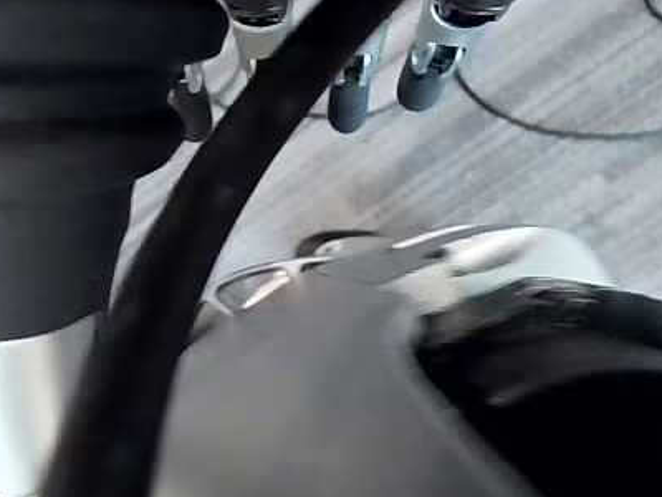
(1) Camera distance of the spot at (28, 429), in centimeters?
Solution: 6.5 centimeters
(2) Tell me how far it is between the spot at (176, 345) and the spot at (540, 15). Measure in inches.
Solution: 25.3 inches
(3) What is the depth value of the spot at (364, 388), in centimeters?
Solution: 15.7 centimeters
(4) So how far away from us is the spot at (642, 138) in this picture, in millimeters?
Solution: 568 millimeters
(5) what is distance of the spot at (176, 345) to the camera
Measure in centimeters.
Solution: 5.9 centimeters
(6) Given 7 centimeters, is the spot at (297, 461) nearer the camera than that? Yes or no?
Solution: no
